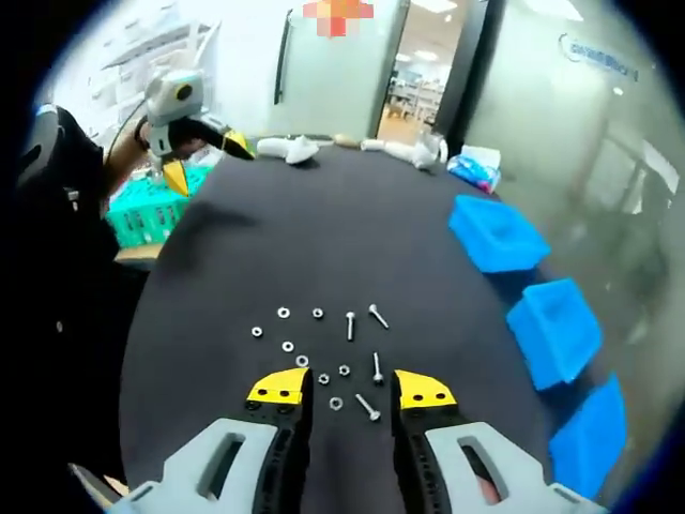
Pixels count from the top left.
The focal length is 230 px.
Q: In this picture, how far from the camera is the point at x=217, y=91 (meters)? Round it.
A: 1.08 m.
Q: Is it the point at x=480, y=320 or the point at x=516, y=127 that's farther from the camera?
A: The point at x=516, y=127.
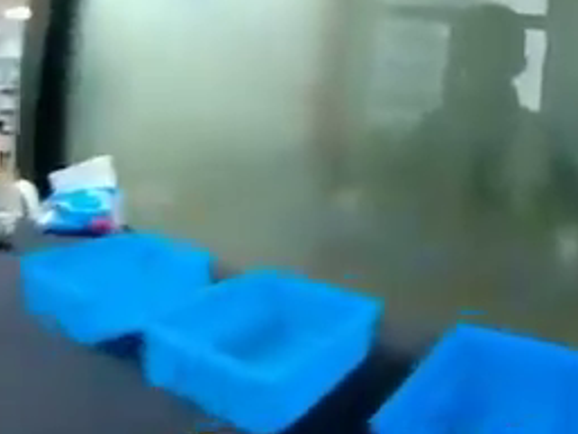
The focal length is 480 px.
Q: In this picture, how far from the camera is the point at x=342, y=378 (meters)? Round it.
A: 0.35 m.
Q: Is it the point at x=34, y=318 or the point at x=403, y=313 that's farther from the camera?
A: The point at x=403, y=313.
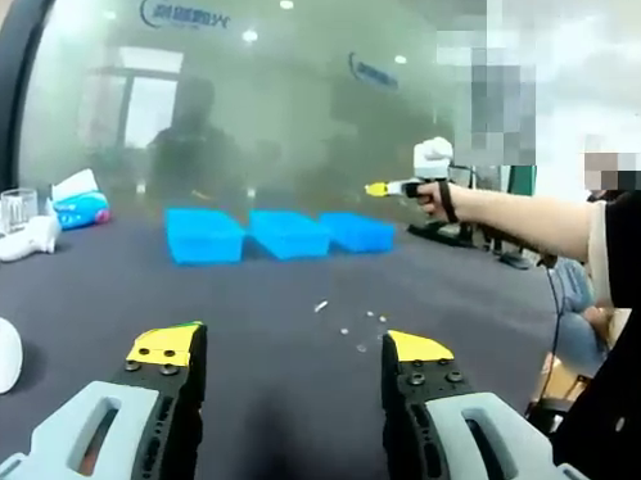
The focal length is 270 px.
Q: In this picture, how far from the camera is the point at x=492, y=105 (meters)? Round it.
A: 0.92 m.
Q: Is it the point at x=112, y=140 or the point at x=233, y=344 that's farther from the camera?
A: The point at x=112, y=140.
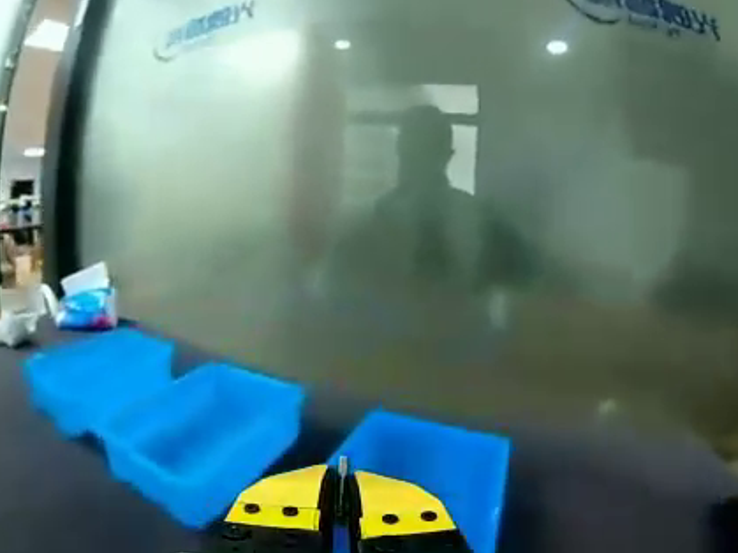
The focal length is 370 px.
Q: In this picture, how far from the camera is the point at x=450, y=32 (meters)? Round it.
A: 0.35 m.
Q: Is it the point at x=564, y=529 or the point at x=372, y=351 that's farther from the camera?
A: The point at x=372, y=351.
